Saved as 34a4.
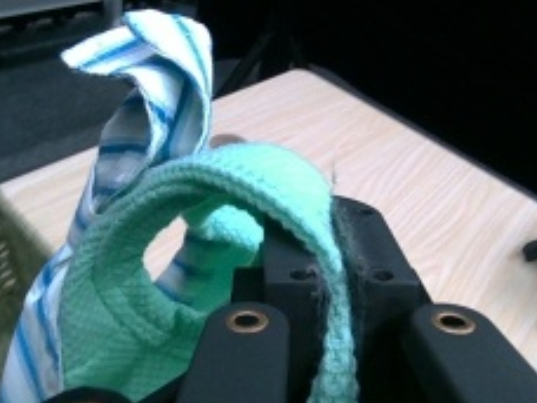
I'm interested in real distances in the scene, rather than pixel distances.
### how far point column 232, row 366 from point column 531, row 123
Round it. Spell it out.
Sixty-two inches

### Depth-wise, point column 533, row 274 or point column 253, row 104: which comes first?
Point column 533, row 274

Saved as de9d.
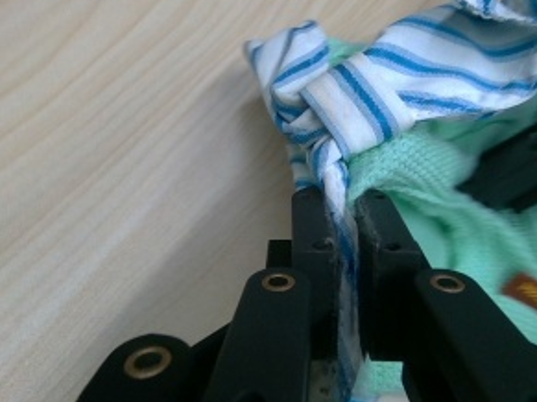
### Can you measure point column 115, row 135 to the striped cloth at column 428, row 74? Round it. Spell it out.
Five inches

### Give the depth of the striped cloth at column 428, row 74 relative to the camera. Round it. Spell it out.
Five inches

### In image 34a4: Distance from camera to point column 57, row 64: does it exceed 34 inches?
Yes

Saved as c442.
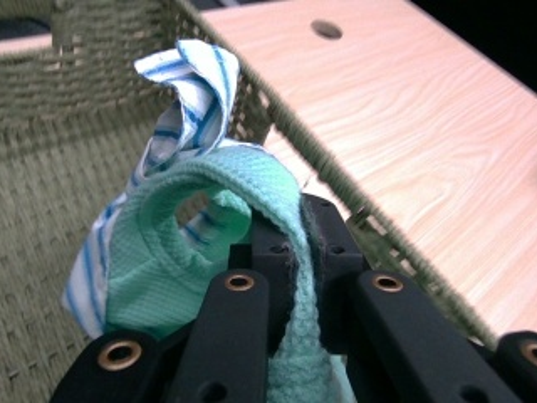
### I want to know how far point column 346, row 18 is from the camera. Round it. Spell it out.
Twenty-three inches

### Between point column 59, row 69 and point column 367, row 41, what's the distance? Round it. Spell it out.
Seventeen inches

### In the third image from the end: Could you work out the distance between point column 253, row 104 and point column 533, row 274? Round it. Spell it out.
Sixteen inches

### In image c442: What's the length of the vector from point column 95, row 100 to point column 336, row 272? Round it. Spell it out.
Twelve inches

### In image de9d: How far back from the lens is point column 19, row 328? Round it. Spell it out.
Five inches

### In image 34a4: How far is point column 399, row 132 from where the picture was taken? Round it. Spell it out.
Twenty-eight inches

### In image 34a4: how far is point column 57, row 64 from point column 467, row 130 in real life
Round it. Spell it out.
Fifty-nine inches

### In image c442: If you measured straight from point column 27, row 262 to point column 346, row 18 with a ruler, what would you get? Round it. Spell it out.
Twenty-two inches

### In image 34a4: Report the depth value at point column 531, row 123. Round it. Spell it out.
Fifty-six inches

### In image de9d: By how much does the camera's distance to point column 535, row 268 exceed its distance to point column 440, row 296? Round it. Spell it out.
Three inches

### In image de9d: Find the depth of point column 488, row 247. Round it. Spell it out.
Six inches

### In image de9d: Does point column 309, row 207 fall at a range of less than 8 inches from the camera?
Yes

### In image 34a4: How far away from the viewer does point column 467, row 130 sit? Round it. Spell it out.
Sixty-two inches

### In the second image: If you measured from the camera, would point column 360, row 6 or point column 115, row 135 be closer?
Point column 115, row 135

